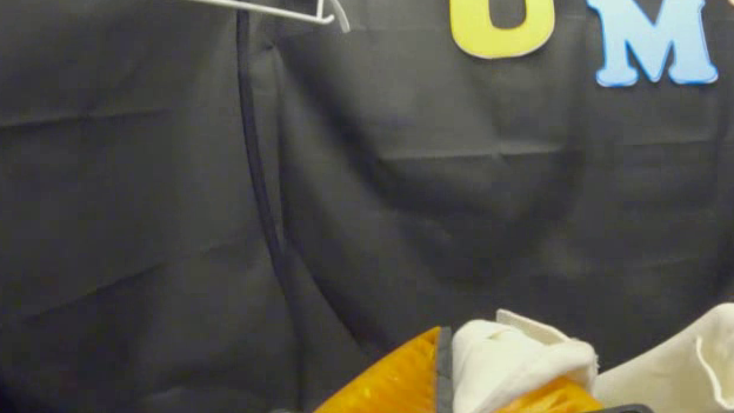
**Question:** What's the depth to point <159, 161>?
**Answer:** approx. 30 inches

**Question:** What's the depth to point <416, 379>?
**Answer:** approx. 4 inches

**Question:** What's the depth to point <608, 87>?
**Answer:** approx. 27 inches

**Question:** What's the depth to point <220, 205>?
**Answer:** approx. 35 inches

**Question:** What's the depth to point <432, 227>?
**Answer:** approx. 37 inches

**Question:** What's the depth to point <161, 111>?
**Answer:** approx. 29 inches

